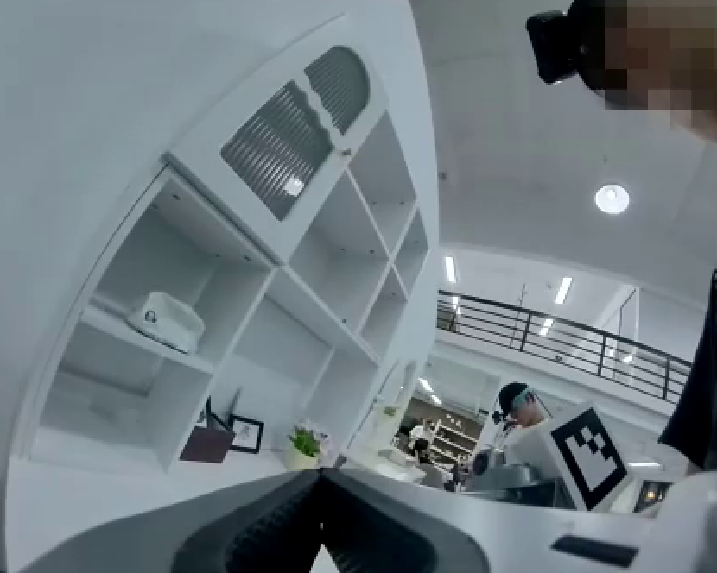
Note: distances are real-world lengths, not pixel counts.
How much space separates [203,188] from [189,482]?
0.580m

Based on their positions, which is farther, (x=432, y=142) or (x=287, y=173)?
(x=432, y=142)

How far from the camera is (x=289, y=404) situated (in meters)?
0.978

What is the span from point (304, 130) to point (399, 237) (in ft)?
1.864

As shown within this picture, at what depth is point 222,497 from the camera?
6.0 cm

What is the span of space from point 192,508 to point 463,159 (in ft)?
18.720

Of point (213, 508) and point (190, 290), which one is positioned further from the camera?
point (190, 290)

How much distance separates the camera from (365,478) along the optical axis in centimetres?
8.6

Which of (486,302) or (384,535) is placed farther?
(486,302)

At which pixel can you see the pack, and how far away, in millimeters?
(168, 316), 371 millimeters

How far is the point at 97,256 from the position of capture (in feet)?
0.822

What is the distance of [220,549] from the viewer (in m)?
0.035

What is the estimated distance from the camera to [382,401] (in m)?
1.774

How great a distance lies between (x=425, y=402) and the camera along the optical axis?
551.1 cm

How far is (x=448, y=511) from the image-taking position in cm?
6.2

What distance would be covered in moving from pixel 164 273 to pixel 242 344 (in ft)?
1.105

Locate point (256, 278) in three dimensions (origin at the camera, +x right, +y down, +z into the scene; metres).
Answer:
(-0.212, -0.021, 0.524)

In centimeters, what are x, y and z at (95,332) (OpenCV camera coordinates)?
(-56.4, 7.5, 38.9)
